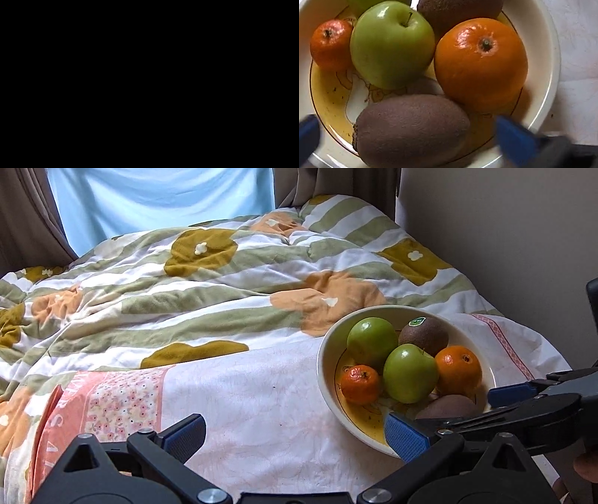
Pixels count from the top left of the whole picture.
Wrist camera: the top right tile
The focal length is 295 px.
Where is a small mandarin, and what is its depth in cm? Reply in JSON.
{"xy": [331, 45], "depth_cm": 20.2}
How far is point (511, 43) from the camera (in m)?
0.17
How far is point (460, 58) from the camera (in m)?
0.17
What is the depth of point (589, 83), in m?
0.19
